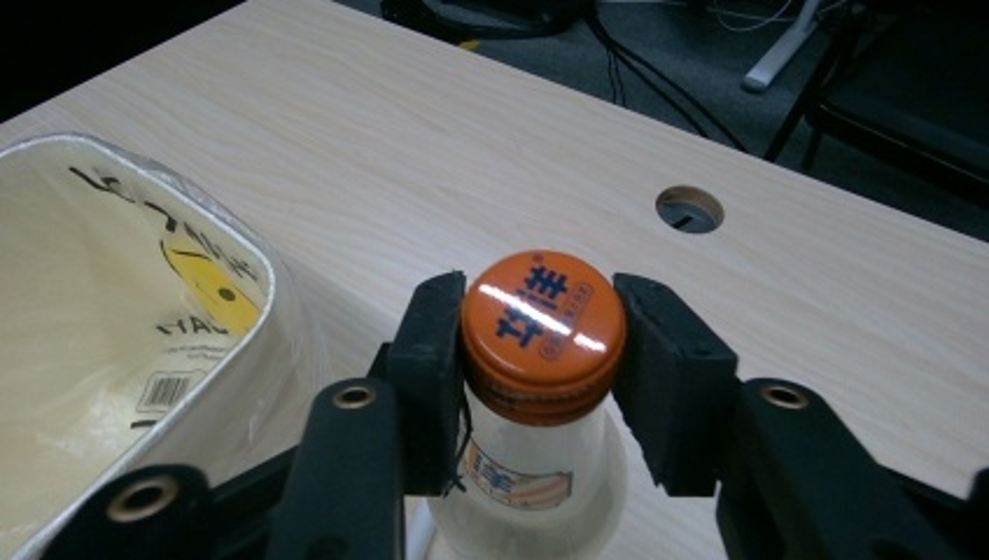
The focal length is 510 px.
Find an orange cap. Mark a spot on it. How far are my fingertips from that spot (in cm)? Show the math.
Where the fingertips would meet: at (533, 309), depth ≈ 11.2 cm
Orange cap: at (539, 311), depth ≈ 8.5 cm
Ahead = object depth - fingertip depth = 8.5 - 11.2 = -2.7 cm
Right of the fingertips ≈ -0.1 cm
Down from the fingertips ≈ -0.1 cm
Total distance = sqrt(ahead^2 + right^2 + down^2) = sqrt((-2.7)^2 + (-0.1)^2 + (-0.1)^2) = 2.7 cm
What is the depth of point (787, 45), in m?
1.532
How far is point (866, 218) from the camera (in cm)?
36.7
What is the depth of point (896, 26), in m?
0.891
